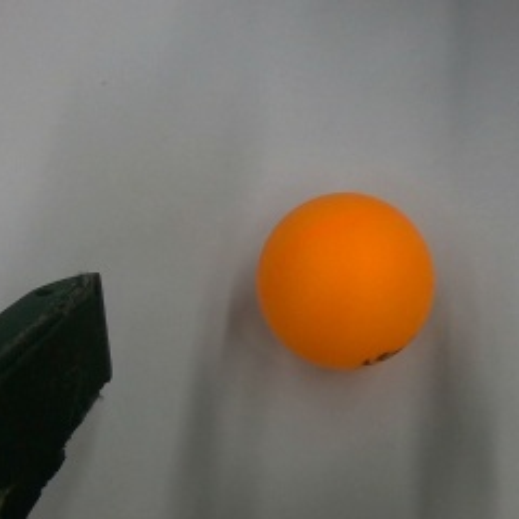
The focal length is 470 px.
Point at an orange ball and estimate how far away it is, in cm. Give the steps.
Location: (347, 264)
Endpoints: (258, 281), (433, 281)
Size in pixels = 433 - 258 = 175 px
Actual size ≈ 3.8 cm
Distance from the camera = focal length · actual size / size in pixels = 470 · 3.8 / 175 = 10.2 cm
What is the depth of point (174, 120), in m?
0.153
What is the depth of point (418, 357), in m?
0.126
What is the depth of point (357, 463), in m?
0.119
